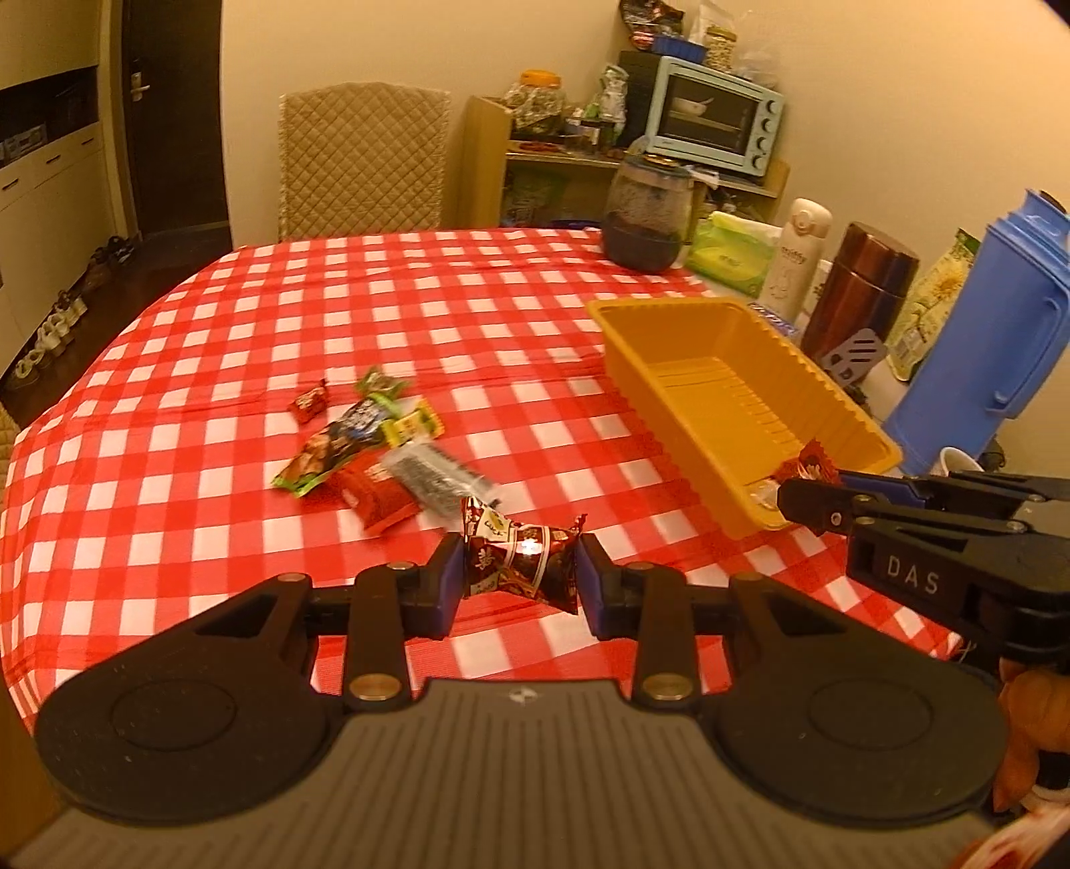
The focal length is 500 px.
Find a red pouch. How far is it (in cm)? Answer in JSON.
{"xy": [366, 484], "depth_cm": 31.7}
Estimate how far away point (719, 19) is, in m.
1.08
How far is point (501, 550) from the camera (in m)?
0.14
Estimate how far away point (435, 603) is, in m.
0.10
